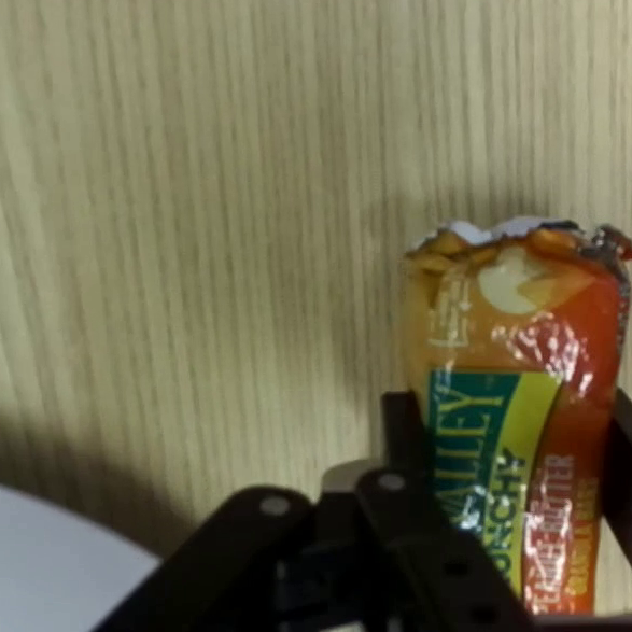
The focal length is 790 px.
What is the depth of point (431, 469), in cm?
14.9
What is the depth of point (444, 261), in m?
0.15
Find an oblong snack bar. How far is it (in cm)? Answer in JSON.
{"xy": [509, 321], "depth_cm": 14.4}
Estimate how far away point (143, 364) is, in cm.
18.2
